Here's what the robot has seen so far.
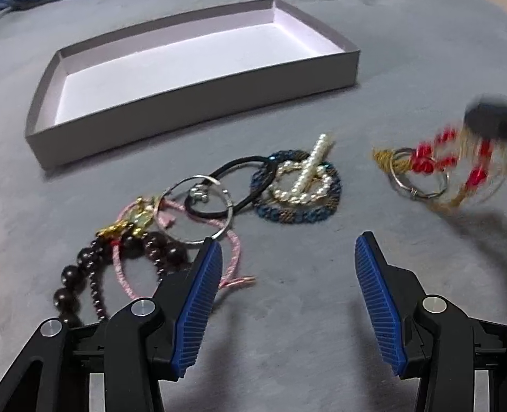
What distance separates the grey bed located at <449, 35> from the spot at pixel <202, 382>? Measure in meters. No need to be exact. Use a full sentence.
The grey bed located at <449, 35> and the spot at pixel <202, 382> sit about 0.51 metres from each other.
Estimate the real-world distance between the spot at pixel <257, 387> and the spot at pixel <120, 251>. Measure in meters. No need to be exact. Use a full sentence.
The vector from the spot at pixel <257, 387> to the spot at pixel <120, 251> has a length of 0.10 metres.
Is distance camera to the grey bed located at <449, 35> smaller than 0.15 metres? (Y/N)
N
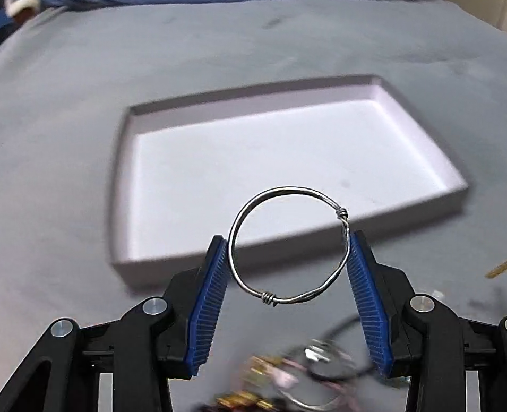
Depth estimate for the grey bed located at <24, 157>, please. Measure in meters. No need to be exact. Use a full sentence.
In camera coordinates, the grey bed located at <24, 157> has a depth of 0.32 metres.
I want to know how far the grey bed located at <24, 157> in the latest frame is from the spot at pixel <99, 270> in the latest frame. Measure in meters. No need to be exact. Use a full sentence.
The grey bed located at <24, 157> in the latest frame and the spot at pixel <99, 270> in the latest frame sit about 0.21 metres from each other.
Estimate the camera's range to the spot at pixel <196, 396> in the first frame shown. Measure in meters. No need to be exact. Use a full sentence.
From where the picture was taken, the spot at pixel <196, 396> in the first frame shown is about 0.13 metres away.
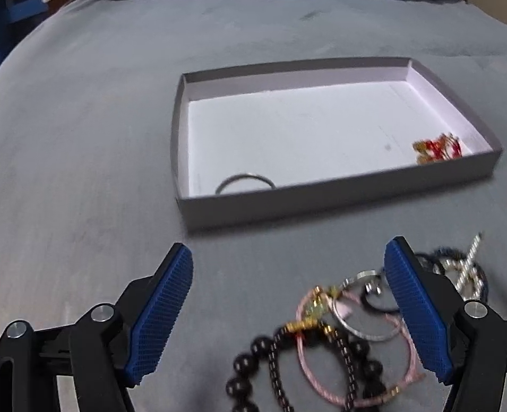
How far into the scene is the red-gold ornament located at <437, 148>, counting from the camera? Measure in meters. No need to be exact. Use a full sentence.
Seen from the camera, the red-gold ornament located at <437, 148> lies at a depth of 0.27 metres.
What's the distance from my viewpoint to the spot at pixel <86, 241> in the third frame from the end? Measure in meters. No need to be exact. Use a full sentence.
Seen from the camera, the spot at pixel <86, 241> in the third frame from the end lies at a depth of 0.18 metres.
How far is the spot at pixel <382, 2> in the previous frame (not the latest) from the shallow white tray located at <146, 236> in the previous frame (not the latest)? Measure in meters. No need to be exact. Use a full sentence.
Going straight from the spot at pixel <382, 2> in the previous frame (not the latest) to the shallow white tray located at <146, 236> in the previous frame (not the latest) covers 0.85 metres.
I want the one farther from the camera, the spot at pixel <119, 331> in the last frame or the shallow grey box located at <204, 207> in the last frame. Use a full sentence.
Between the spot at pixel <119, 331> in the last frame and the shallow grey box located at <204, 207> in the last frame, the greater distance from the camera belongs to the shallow grey box located at <204, 207> in the last frame.
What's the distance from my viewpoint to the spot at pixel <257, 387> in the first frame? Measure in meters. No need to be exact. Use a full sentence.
The spot at pixel <257, 387> in the first frame has a depth from the camera of 0.13 metres.
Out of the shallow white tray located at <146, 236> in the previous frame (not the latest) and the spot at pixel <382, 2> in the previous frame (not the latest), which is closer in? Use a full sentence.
Between the shallow white tray located at <146, 236> in the previous frame (not the latest) and the spot at pixel <382, 2> in the previous frame (not the latest), the one that comes first in depth is the shallow white tray located at <146, 236> in the previous frame (not the latest).
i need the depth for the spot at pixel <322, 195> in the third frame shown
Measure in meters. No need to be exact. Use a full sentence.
The spot at pixel <322, 195> in the third frame shown appears at a camera distance of 0.23 metres.
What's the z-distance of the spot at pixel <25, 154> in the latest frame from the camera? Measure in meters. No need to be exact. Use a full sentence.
Measured from the camera, the spot at pixel <25, 154> in the latest frame is 0.31 metres away.
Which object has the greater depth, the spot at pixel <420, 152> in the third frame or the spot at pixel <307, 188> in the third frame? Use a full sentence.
From the camera's viewpoint, the farther of the spot at pixel <420, 152> in the third frame and the spot at pixel <307, 188> in the third frame is the spot at pixel <420, 152> in the third frame.
